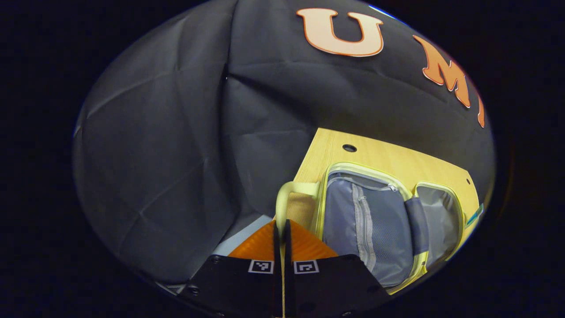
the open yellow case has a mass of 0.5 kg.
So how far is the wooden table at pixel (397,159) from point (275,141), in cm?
Around 54.3cm

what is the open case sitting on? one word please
table

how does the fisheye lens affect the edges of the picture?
the edges go black around a rounded, distorted view.

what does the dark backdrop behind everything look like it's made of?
it looks like creased black fabric.

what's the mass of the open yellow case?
it's 0.5 kg.

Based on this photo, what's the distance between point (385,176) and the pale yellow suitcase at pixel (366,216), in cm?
Around 12.3cm

